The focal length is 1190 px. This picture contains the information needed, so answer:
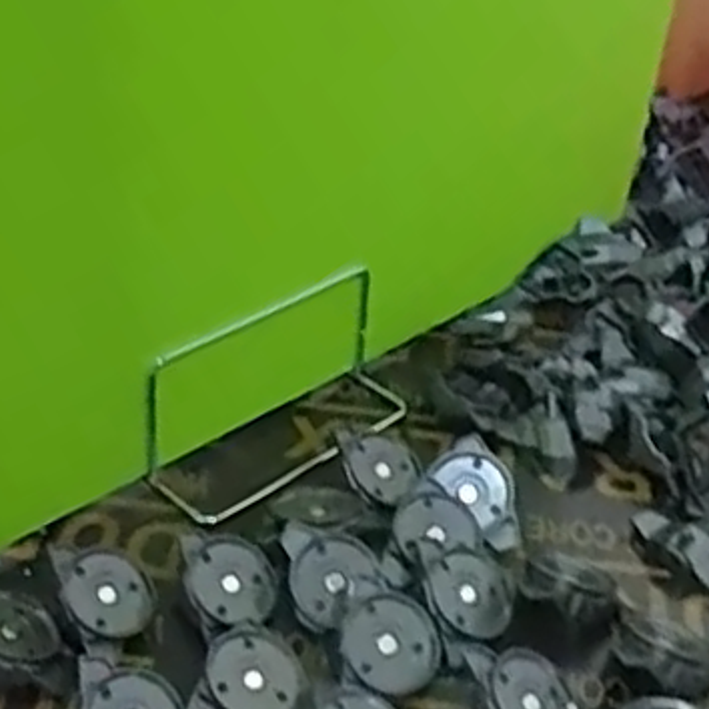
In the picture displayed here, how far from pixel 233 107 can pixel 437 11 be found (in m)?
0.12

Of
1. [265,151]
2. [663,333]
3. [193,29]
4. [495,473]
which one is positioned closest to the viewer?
[193,29]

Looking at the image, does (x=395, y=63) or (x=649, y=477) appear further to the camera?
(x=649, y=477)

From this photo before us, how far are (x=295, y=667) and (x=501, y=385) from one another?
0.758 ft

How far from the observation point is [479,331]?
0.68m

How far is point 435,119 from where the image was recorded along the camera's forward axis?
59.3cm

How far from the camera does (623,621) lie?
0.52 meters

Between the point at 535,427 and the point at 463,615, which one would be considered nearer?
the point at 463,615

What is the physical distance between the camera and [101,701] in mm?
459

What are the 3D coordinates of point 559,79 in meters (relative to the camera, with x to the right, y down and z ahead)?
(0.108, -0.145, 0.642)

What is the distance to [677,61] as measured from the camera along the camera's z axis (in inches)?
37.13

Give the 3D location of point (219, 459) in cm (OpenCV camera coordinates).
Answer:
(-7.0, 5.5, 61.4)

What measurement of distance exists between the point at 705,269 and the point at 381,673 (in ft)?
1.20

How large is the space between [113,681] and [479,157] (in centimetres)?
33.7

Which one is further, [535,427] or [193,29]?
[535,427]

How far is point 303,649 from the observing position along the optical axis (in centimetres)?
52.1

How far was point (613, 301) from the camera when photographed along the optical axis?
2.364 ft

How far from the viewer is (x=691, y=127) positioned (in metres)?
0.89

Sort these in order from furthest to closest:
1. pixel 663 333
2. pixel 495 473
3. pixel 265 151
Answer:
pixel 663 333, pixel 495 473, pixel 265 151

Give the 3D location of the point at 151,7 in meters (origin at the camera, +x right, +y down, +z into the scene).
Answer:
(-0.061, -0.104, 0.355)

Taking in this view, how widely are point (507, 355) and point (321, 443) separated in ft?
0.38

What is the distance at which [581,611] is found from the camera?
0.53 meters

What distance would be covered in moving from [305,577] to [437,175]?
230 millimetres
